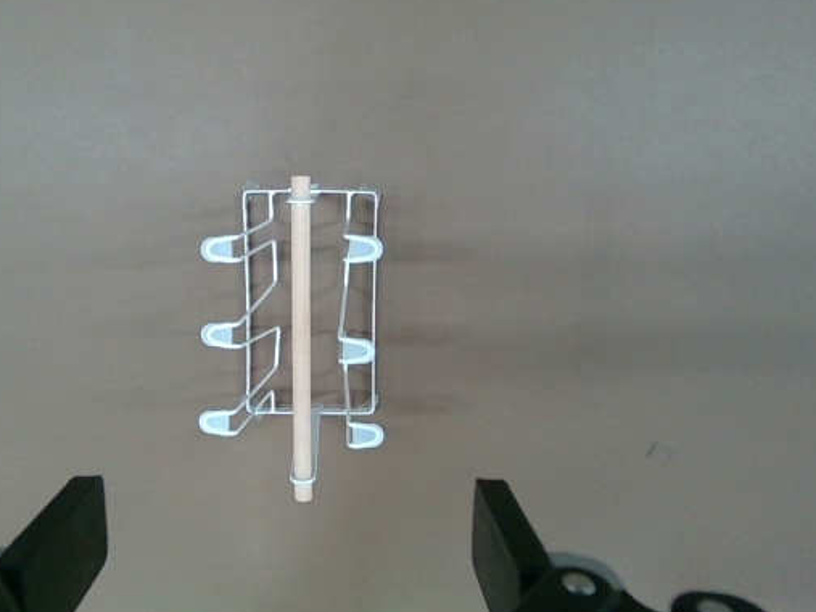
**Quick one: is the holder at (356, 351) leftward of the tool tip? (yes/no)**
No.

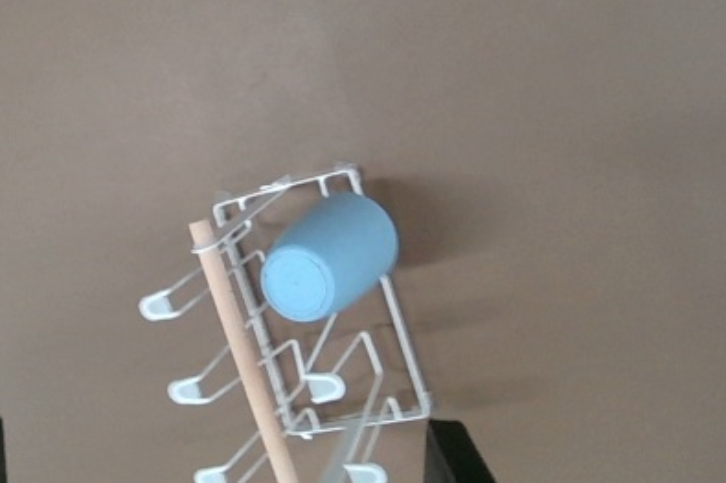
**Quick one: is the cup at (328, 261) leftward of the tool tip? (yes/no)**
No.

